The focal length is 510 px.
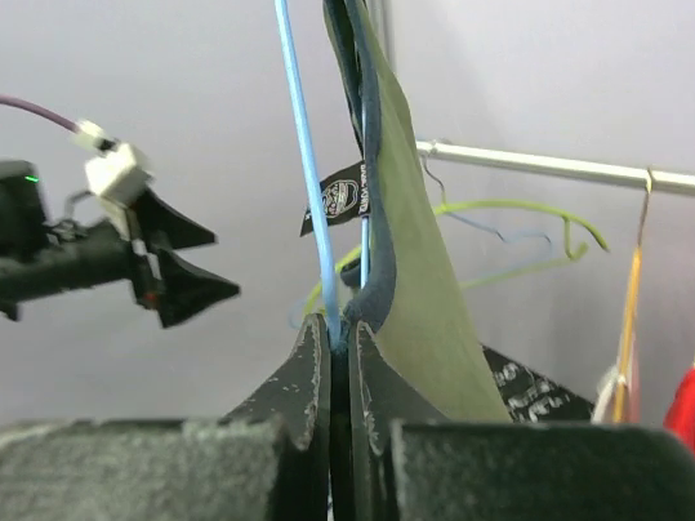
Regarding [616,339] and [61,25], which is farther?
[616,339]

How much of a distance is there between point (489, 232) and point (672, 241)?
332 millimetres

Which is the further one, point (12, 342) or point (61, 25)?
point (12, 342)

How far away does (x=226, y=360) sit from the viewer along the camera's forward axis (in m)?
1.023

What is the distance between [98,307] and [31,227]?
0.458 meters

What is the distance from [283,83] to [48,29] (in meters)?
0.371

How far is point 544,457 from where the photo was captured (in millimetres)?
32

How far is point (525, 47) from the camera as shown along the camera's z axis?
0.757 metres

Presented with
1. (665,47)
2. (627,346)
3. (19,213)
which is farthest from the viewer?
(665,47)

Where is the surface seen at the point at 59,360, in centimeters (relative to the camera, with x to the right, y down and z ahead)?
(-47.8, 16.6, 83.2)

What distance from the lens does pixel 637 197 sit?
71.0cm

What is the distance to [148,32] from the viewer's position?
763 mm

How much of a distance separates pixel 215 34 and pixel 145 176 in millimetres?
498

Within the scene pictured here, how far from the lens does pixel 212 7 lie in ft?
2.641

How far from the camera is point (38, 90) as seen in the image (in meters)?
0.705

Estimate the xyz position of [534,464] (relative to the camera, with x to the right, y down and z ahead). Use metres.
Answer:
(0.012, 0.013, 0.032)

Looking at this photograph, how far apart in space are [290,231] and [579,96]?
56.7cm

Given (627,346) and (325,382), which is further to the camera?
(627,346)

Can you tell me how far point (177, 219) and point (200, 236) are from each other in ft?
0.118

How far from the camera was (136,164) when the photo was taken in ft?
1.358

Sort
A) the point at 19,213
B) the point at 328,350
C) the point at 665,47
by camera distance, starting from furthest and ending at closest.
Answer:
the point at 665,47
the point at 19,213
the point at 328,350

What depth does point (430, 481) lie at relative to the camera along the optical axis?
1.40 inches

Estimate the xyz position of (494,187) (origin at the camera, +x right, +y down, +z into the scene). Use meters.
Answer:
(0.267, -0.132, 0.915)
